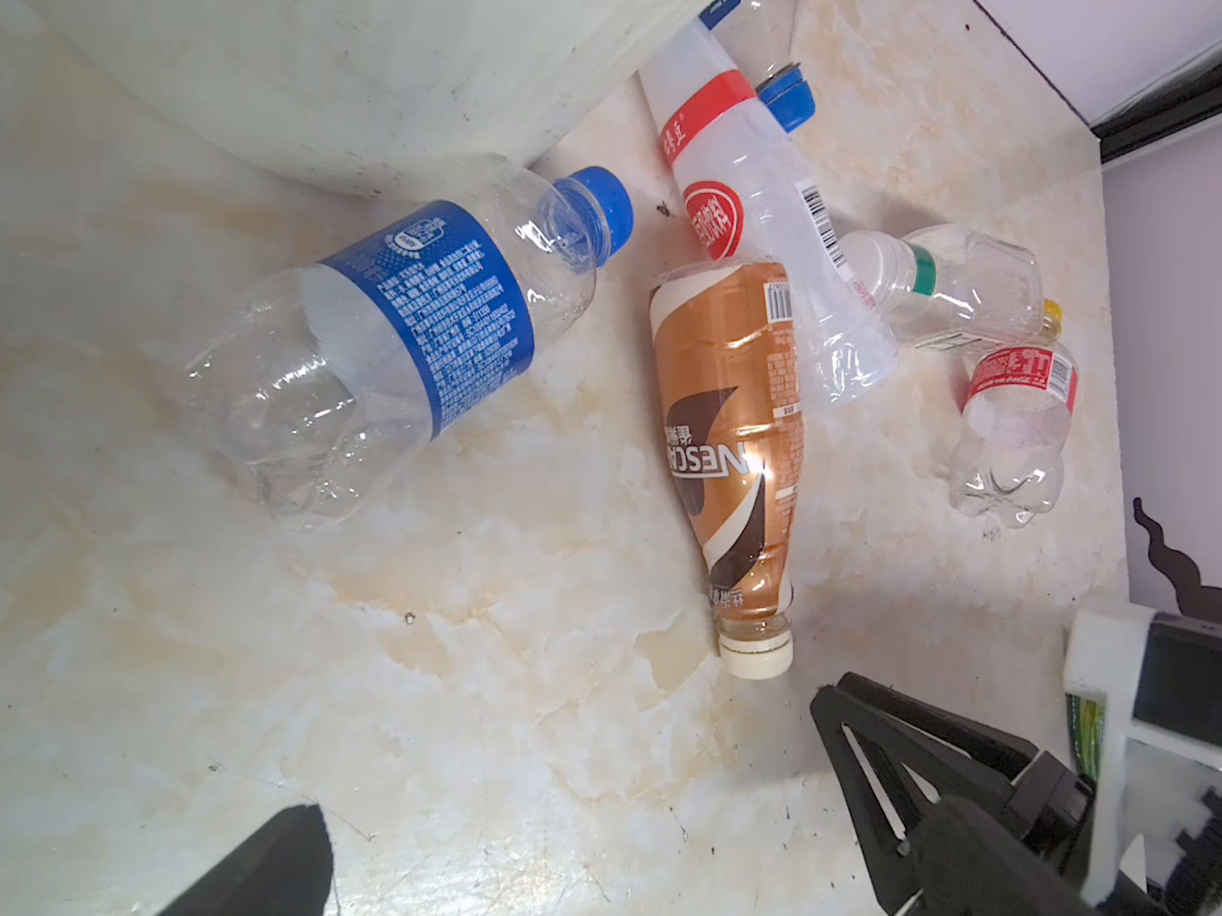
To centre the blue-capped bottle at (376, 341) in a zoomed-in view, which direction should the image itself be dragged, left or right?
right
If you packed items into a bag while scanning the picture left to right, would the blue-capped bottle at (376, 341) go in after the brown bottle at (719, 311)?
no
